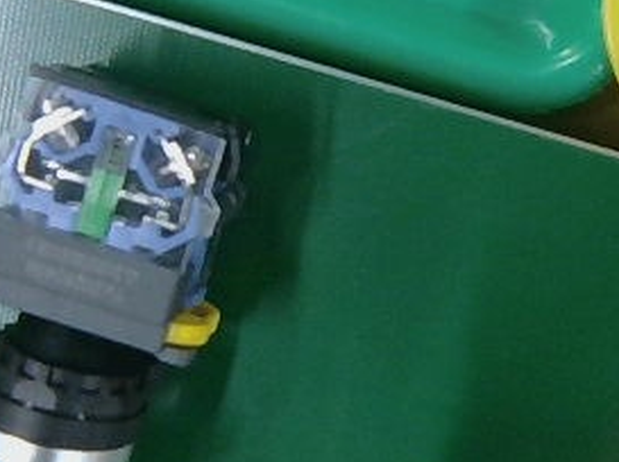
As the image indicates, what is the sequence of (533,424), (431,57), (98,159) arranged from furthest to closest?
(431,57), (533,424), (98,159)

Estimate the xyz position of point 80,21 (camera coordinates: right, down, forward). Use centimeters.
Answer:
(-4.1, -3.8, 20.0)

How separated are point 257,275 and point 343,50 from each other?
2.52 inches

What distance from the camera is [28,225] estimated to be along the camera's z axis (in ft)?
0.598

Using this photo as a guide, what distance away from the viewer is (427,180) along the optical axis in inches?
7.74

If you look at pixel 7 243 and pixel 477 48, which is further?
pixel 477 48

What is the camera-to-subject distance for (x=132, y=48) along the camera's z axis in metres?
0.200

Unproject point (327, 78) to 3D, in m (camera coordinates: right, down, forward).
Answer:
(0.003, -0.028, 0.196)

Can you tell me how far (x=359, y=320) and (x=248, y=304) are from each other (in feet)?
0.070

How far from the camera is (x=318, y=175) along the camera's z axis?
0.199 meters

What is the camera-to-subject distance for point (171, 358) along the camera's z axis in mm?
186

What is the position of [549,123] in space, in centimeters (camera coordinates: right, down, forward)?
(5.9, -2.7, 25.4)

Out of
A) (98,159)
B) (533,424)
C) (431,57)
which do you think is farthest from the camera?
(431,57)

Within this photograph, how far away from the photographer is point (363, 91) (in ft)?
0.642

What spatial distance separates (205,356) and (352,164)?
46 mm

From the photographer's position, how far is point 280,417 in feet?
0.674

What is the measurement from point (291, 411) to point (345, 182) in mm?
46

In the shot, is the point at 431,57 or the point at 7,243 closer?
the point at 7,243

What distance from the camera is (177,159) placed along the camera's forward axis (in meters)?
0.179

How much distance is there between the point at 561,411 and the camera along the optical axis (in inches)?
7.86

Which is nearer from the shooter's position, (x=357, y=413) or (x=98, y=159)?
(x=98, y=159)

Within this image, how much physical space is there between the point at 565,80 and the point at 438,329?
0.234 ft

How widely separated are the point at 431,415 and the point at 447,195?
0.043m
